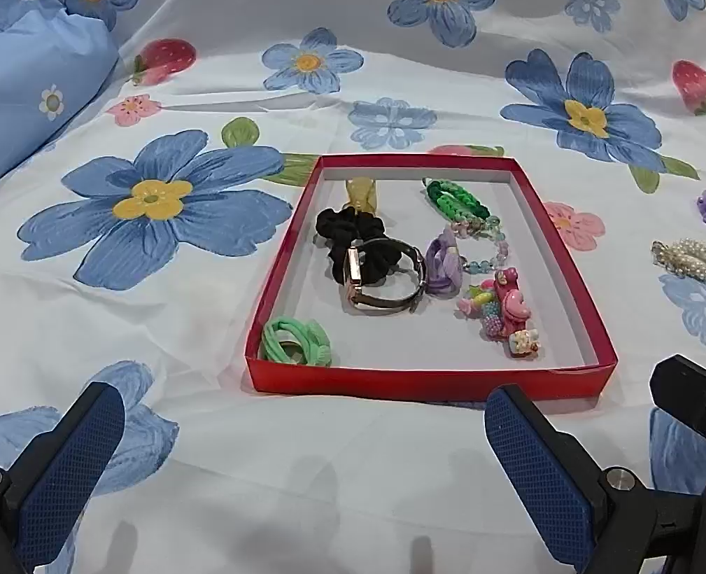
For this photo, is point column 23, row 416 or point column 21, row 256 closer to the camera? point column 23, row 416
For this photo, is point column 134, row 79 or point column 3, row 110 closer to the camera? point column 3, row 110
For this photo, is point column 192, row 354 or point column 580, row 423 closer to the camera? point column 580, row 423
What distance is there between point column 23, row 416 and point column 134, row 79 in cm? around 59.6 cm
how far is point column 168, row 218 from point column 21, row 256 in real life
Report lengths in cm. around 15.3 cm
From where this photo was taken, how far away is point column 168, row 218 in cm? around 37.5 cm
